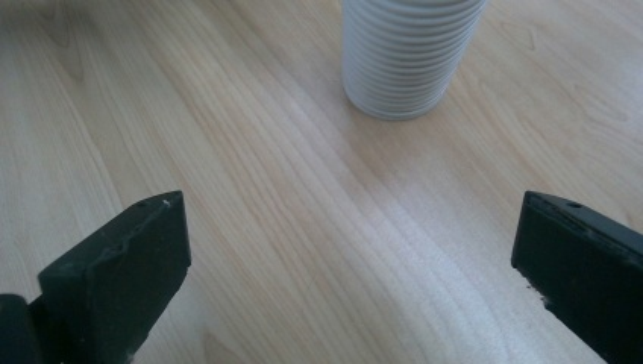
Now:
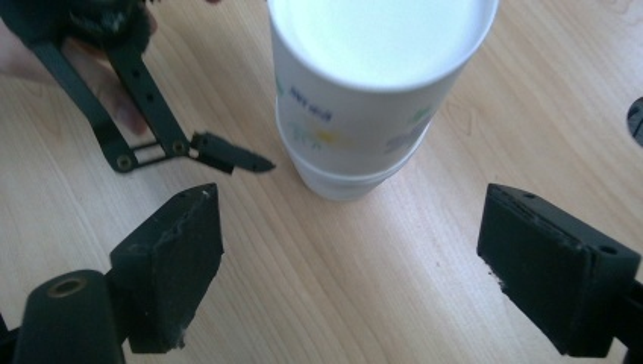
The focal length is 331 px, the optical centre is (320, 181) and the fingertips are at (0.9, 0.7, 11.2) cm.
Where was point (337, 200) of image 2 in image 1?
[394, 120]
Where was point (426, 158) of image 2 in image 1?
[489, 73]
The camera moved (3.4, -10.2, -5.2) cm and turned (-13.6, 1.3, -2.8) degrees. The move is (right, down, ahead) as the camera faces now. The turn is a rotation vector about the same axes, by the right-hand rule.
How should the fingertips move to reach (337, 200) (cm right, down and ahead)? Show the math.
Match in image 1: (394, 120)
Lens distortion: small
With the camera's turn undone = (394, 120) rotated by (13.6, -1.3, 2.8) degrees = (396, 38)
Shift in y = 38 - 200 = -162 px
Pixels from centre = 38 - 181 = -143 px
Depth = (focal length * move down - pixels from centre * move ahead) / shift = (331 * (-10.2) - (-143) * (-5.2)) / (-162) = (-3376.2 - 743.6) / (-162) = -4119.8 / (-162) = 25.4 cm
Right of the camera = (x - centre x) * depth / focal length = (337 - 320) * 25.4 / 331 = 1.3 cm
Down from the camera = (y - centre y) * depth / focal length = (200 - 181) * 25.4 / 331 = 1.5 cm
From the fingertips = (right, down, depth) - fingertips = (1.3, 1.5, 25.4) - (0.9, 0.7, 11.2) = (0.4, 0.8, 14.2) cm
Would closing now pinch that exact spot? no
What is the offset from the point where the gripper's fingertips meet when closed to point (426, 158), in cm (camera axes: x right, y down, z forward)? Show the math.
Match in image 1: (489, 73)
Lens distortion: small
With the camera's turn undone = (489, 73) rotated by (13.6, -1.3, 2.8) degrees = (506, -11)
Shift in y = -11 - 158 = -169 px
Pixels from centre = -11 - 181 = -192 px
Depth = (focal length * move down - pixels from centre * move ahead) / shift = (331 * (-10.2) - (-192) * (-5.2)) / (-169) = (-3376.2 - 998.4) / (-169) = -4374.6 / (-169) = 25.9 cm
Right of the camera = (x - centre x) * depth / focal length = (426 - 320) * 25.9 / 331 = 8.3 cm
Down from the camera = (y - centre y) * depth / focal length = (158 - 181) * 25.9 / 331 = -1.8 cm
From the fingertips = (right, down, depth) - fingertips = (8.3, -1.8, 25.9) - (0.9, 0.7, 11.2) = (7.4, -2.5, 14.7) cm
Would closing now pinch that exact spot? no
